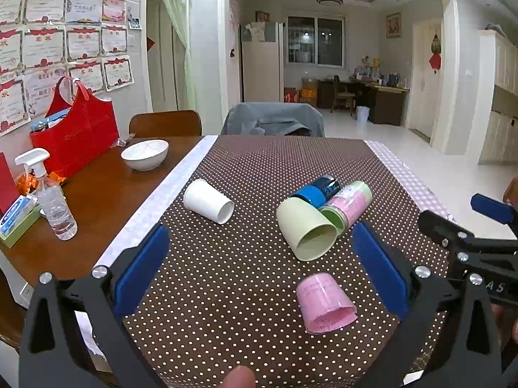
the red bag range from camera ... 701 mm
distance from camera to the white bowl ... 617 mm
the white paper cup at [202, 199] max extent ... 106 mm
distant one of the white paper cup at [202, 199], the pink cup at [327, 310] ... the white paper cup
